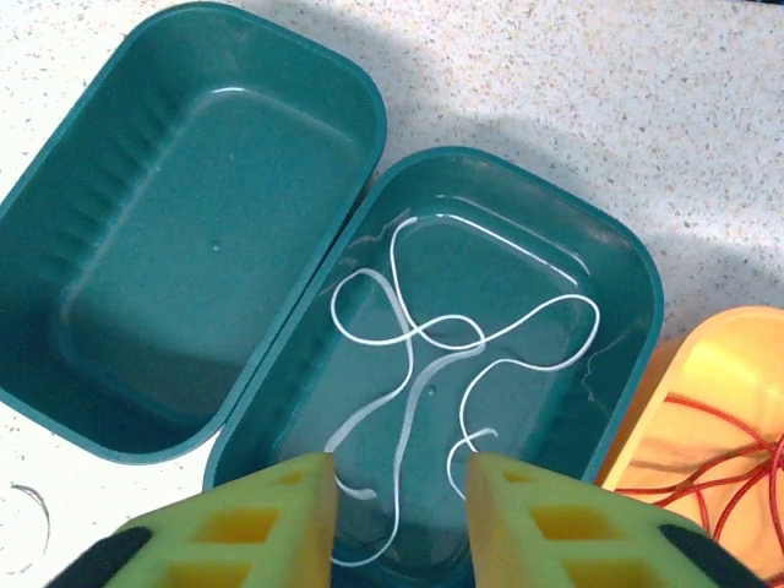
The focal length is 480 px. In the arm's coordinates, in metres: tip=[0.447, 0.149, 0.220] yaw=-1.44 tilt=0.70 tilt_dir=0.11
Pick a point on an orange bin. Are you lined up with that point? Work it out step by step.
Orange bin: at (725, 366)
Where the gripper would land if lowered vertically: (394, 436)
Offset right in the image: about 0.204 m
Offset up in the image: about 0.038 m
Image right, in the arm's axes = (cos(yaw), sin(yaw)) = (cos(-1.44), sin(-1.44)) = (0.130, -0.991)
Image up, in the arm's axes = (-sin(yaw), cos(yaw)) = (0.991, 0.130)
Move = offset right * image right + offset up * image up = 0.204 * (0.130, -0.991) + 0.038 * (0.991, 0.130) = (0.064, -0.197) m
Goal = tip + move = (0.447, 0.149) + (0.064, -0.197) = (0.511, -0.048) m
Distance to move = sqrt(0.064^2 + (-0.197)^2) = 0.207 m
Lined up (within 0.02 m)? 0.207 >= 0.02, so no
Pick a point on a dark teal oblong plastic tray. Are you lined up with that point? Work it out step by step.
Dark teal oblong plastic tray: at (169, 226)
Where the gripper would land if lowered vertically: (394, 436)
Offset right in the image: about -0.147 m
Offset up in the image: about 0.134 m
Image right, in the arm's axes = (cos(yaw), sin(yaw)) = (cos(-1.44), sin(-1.44)) = (0.130, -0.991)
Image up, in the arm's axes = (-sin(yaw), cos(yaw)) = (0.991, 0.130)
Move = offset right * image right + offset up * image up = -0.147 * (0.130, -0.991) + 0.134 * (0.991, 0.130) = (0.114, 0.163) m
Goal = tip + move = (0.447, 0.149) + (0.114, 0.163) = (0.561, 0.312) m
Distance to move = sqrt(0.114^2 + 0.163^2) = 0.199 m
Lined up (within 0.02 m)? 0.199 >= 0.02, so no
